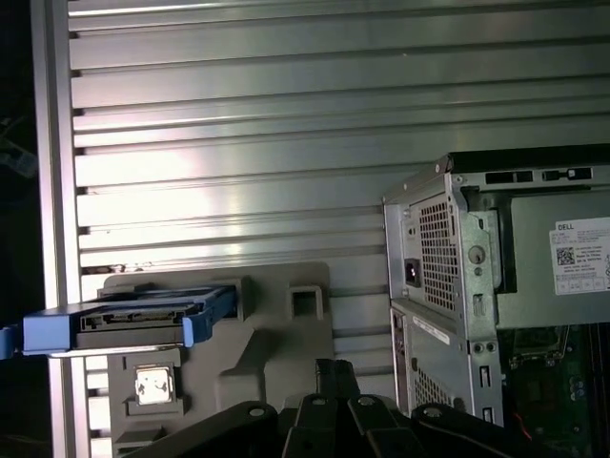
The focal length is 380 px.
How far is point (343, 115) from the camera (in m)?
0.380
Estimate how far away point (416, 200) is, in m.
0.310
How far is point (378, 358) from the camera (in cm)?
37.2
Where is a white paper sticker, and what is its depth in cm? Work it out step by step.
Pixel: (579, 240)
Edge pixels: (579, 220), (583, 293)
Span in the image = √((583 - 579)² + (293 - 220)²) = 73 px
Real span ≈ 4.3 cm
Depth = focal length × real span / span in the image = 380 × 4.3 / 73 = 22.4 cm
